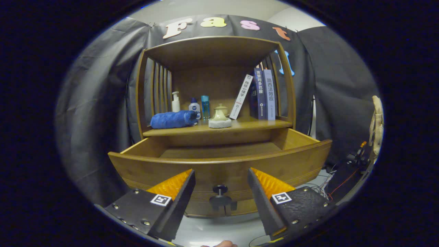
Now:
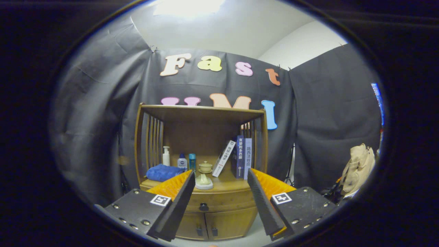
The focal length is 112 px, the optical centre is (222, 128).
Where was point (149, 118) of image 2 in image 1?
[154, 64]
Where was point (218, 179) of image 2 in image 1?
[237, 121]
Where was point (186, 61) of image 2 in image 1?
[187, 24]
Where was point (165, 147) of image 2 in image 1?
[174, 93]
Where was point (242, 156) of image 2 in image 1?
[263, 90]
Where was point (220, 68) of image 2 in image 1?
[225, 25]
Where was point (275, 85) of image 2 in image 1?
[285, 40]
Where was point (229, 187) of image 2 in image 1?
[251, 126]
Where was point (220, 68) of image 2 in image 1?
[224, 24]
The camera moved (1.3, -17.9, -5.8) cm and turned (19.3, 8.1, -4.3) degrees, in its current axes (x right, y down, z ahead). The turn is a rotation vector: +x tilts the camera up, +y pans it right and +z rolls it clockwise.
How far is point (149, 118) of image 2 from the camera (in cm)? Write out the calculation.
Same point in image 1: (154, 64)
Lens distortion: too large to triangulate
Depth ~ 47.7 cm
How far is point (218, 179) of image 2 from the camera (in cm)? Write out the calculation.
Same point in image 1: (237, 121)
Lens distortion: too large to triangulate
Depth ~ 52.5 cm
